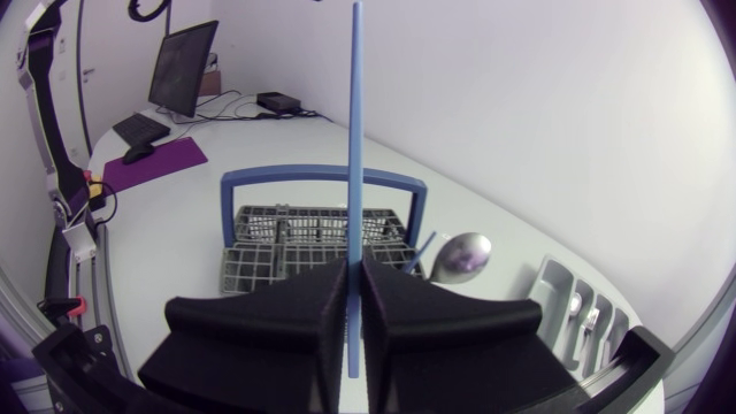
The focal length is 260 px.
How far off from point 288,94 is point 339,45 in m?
0.460

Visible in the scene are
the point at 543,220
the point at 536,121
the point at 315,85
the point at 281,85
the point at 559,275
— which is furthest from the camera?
the point at 281,85

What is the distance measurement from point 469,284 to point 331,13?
1.077 meters

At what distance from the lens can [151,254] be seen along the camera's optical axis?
356mm

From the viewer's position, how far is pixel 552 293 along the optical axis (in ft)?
1.320

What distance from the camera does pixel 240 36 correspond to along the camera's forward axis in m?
1.489

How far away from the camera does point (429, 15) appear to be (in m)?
0.643

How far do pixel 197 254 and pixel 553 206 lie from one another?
844mm

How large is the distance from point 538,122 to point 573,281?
0.404 metres

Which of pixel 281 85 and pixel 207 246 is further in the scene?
pixel 281 85

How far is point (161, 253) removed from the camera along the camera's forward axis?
1.197 feet

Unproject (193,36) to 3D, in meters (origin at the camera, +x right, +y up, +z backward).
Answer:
(-0.668, 0.645, -0.766)

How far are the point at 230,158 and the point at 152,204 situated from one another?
282mm

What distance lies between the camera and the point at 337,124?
3.488 feet

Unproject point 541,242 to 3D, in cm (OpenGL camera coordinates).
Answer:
(48.3, -12.6, -55.7)

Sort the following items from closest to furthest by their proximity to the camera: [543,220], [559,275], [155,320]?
[155,320] < [559,275] < [543,220]

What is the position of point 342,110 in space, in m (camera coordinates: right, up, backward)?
(-0.063, 0.342, -1.037)

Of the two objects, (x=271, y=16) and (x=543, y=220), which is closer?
(x=543, y=220)

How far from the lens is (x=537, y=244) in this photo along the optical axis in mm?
547

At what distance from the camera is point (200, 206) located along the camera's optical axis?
1.629ft

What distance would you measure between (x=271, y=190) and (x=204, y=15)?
2.590 meters

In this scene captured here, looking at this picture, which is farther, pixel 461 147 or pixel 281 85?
pixel 281 85

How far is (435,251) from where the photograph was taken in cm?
49.3
